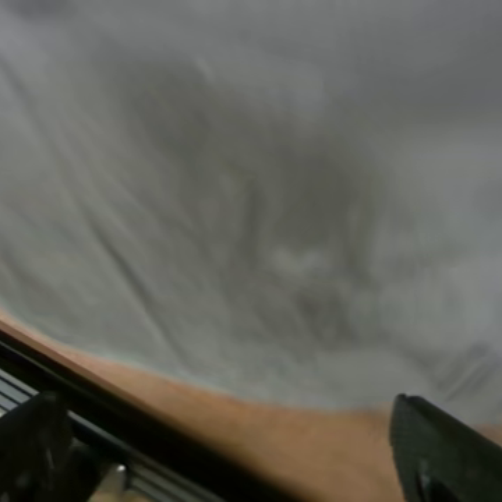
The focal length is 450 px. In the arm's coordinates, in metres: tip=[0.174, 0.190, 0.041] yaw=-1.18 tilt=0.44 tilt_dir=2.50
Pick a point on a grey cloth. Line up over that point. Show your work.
Grey cloth: pixel (320, 202)
Where the gripper would land: (299, 264)
Error right in the image: about 0.004 m
Error up in the image: about 0.022 m
Image right, in the arm's axes = (cos(yaw), sin(yaw)) = (cos(-1.18), sin(-1.18)) = (0.381, -0.925)
Image up, in the arm's axes = (-sin(yaw), cos(yaw)) = (0.925, 0.381)
Move = error right * image right + error up * image up = 0.004 * (0.381, -0.925) + 0.022 * (0.925, 0.381) = (0.022, 0.005) m
Goal = tip + move = (0.174, 0.190) + (0.022, 0.005) = (0.196, 0.195) m
Length of the move = sqrt(0.022^2 + 0.005^2) = 0.023 m
Already lined up (within 0.02 m)? 0.023 >= 0.02, so no
